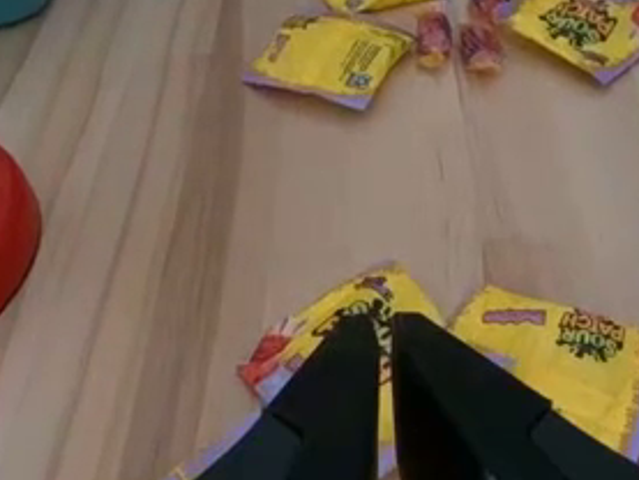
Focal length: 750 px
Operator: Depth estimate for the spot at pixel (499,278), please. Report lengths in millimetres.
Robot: approximately 311 millimetres
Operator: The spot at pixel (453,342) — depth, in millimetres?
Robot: approximately 94 millimetres
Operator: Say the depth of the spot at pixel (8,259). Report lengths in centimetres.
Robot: approximately 31.7 centimetres
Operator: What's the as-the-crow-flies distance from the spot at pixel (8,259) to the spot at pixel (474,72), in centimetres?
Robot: approximately 25.5 centimetres
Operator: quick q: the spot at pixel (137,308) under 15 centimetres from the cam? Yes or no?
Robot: no
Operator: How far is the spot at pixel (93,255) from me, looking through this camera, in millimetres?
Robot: approximately 335 millimetres
